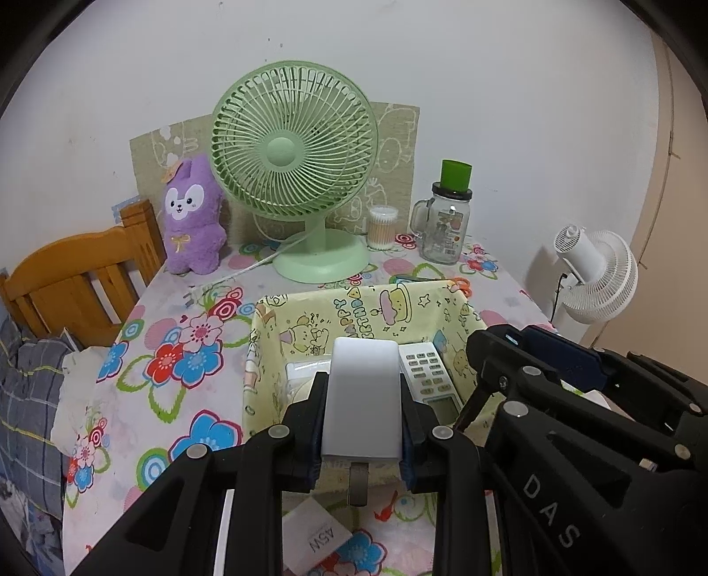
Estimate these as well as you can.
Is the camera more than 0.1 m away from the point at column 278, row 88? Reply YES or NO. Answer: YES
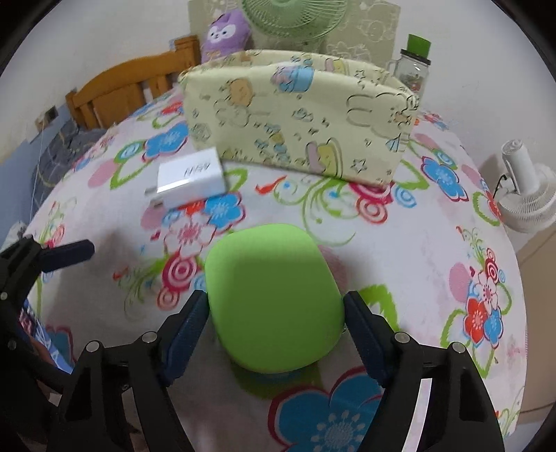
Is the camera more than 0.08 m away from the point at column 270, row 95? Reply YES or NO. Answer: YES
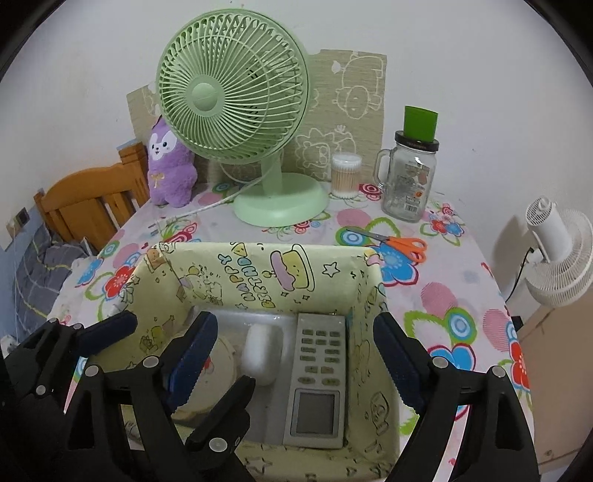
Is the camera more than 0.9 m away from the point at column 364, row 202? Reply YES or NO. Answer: NO
